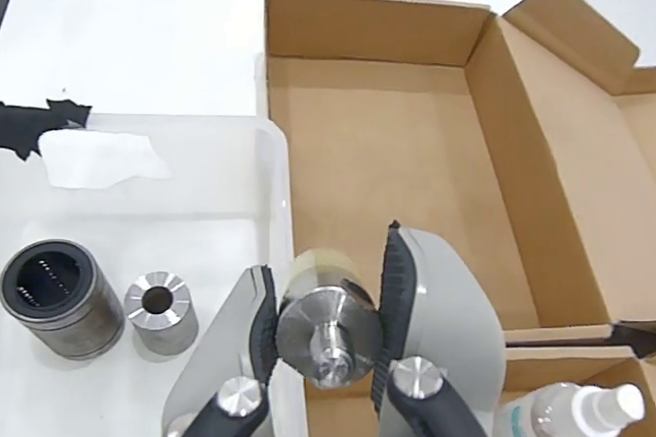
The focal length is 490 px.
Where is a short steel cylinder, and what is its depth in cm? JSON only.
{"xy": [321, 354], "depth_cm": 10.6}
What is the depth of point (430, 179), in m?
0.426
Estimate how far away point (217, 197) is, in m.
0.362
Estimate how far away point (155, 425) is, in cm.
30.8
